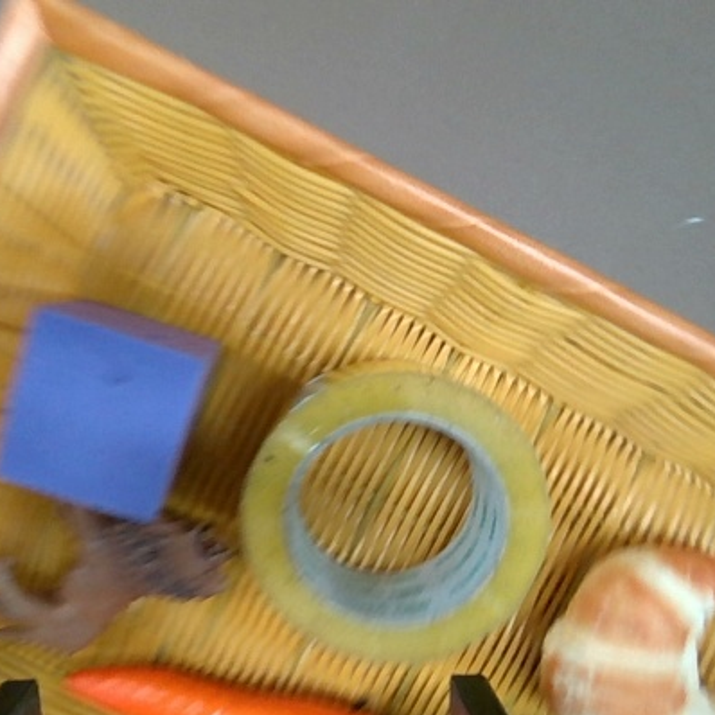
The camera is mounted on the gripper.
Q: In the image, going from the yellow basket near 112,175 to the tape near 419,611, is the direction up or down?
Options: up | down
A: down
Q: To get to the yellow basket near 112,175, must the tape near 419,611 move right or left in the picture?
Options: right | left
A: left
